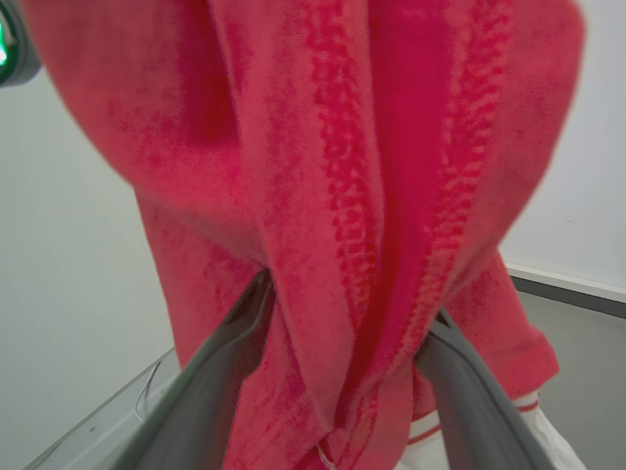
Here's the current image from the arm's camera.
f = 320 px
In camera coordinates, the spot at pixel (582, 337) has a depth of 52.8 cm.
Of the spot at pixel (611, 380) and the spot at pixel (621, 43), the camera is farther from the spot at pixel (611, 380).
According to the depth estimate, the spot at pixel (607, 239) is 50.6 cm from the camera.
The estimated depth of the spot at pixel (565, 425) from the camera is 42.8 cm.
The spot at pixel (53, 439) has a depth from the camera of 55.1 cm.
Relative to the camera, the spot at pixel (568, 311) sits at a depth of 58.5 cm.
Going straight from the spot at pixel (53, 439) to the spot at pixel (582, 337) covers 97.0 cm.
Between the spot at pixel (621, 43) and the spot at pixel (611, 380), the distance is 50.1 cm.
